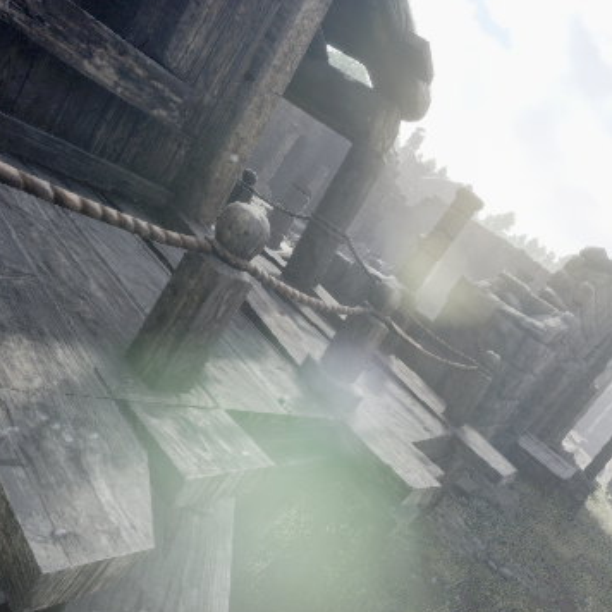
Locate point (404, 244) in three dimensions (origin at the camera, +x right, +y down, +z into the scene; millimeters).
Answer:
(7488, -4420, 39925)

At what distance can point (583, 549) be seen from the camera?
1080 centimetres

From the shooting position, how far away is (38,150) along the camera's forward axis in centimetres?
374

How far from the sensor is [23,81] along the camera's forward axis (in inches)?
139

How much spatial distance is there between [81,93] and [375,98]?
317 cm

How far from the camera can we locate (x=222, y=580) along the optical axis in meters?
1.96

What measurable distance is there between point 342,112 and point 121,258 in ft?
12.3

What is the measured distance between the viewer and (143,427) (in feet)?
6.28

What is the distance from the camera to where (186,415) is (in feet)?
7.08

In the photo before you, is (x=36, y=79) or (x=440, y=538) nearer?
(x=36, y=79)

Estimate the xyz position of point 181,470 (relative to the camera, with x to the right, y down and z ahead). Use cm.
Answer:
(-37, 52, 180)

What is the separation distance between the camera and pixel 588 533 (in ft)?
41.0

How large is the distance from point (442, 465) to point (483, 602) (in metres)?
1.76

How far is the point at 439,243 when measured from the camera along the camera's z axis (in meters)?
10.7

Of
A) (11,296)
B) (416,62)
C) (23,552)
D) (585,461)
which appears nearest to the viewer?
(23,552)

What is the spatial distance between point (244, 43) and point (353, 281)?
439cm

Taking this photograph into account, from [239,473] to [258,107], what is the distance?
3264 mm

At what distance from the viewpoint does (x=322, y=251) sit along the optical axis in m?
6.27

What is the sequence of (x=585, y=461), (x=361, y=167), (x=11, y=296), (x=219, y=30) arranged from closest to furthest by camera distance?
(x=11, y=296) → (x=219, y=30) → (x=361, y=167) → (x=585, y=461)

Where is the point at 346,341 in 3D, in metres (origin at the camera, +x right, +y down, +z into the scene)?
(0.27, 0.22, 3.41)

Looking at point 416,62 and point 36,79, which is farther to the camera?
point 416,62

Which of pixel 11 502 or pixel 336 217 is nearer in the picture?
pixel 11 502

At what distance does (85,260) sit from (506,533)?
8.96 m
